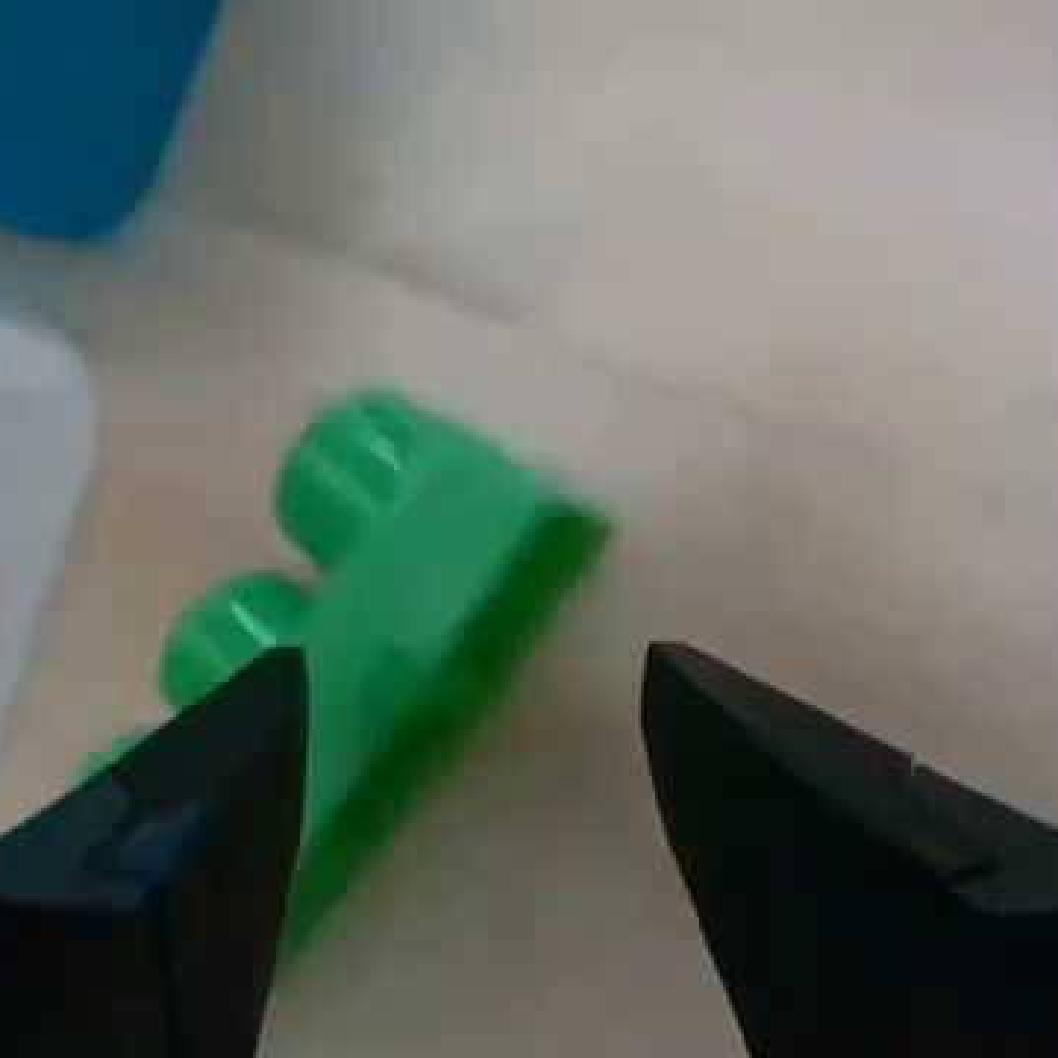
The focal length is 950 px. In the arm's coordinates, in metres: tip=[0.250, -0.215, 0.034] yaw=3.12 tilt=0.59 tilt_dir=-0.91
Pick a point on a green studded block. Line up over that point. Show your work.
Green studded block: pixel (395, 636)
Where the gripper would land: (558, 672)
Error right in the image ≈ -0.014 m
Error up in the image ≈ 0.007 m
Image right, in the arm's axes = (cos(yaw), sin(yaw)) = (cos(3.12), sin(3.12)) = (-1.000, 0.022)
Image up, in the arm's axes = (-sin(yaw), cos(yaw)) = (-0.022, -1.000)
Move = error right × image right + error up × image up = -0.014 × (-1.000, 0.022) + 0.007 × (-0.022, -1.000) = (0.014, -0.007) m
Goal = tip + move = (0.250, -0.215) + (0.014, -0.007) = (0.264, -0.222) m
Distance to move = √(0.014² + (-0.007)²) = 0.016 m
Already lined up (within 0.02 m)? 0.016 < 0.02, so yes
